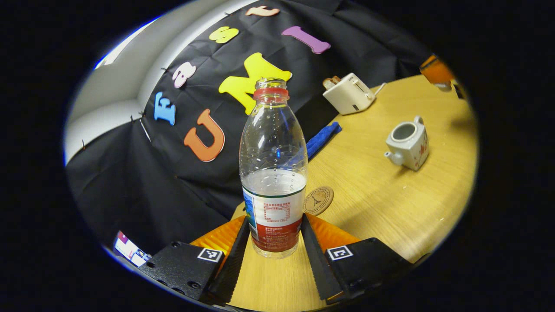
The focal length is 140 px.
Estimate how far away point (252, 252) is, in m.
0.28
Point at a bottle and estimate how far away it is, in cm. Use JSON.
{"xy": [272, 146], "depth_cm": 9.6}
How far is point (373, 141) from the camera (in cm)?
30.0
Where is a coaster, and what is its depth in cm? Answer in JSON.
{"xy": [318, 199], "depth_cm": 29.0}
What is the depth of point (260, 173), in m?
0.10
